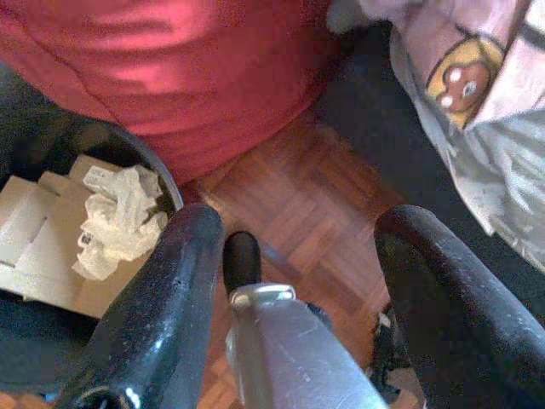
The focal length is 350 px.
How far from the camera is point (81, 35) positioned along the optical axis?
0.264 meters

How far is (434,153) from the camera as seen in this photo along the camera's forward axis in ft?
1.557

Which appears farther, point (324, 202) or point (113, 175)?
point (324, 202)

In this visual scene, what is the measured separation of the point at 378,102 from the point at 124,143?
33.8 centimetres

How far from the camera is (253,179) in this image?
0.673 metres

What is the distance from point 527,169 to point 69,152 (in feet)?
1.873

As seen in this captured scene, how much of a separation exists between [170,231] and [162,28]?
0.858 ft

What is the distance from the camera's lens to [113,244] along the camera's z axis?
48.4 centimetres

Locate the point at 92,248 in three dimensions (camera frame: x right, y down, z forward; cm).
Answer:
(-25.6, 6.2, 49.2)

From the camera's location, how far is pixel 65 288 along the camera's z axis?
1.551 ft

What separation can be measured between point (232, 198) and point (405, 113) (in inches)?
13.66

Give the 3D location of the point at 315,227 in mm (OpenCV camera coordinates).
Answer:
(86, 44, 678)

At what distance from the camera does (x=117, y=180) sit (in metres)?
0.468

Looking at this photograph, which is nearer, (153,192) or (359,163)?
(153,192)

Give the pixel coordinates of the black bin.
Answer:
(52, 374)

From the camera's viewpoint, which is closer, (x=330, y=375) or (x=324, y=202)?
(x=330, y=375)

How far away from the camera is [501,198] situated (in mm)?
449

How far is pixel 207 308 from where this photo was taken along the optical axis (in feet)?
0.257
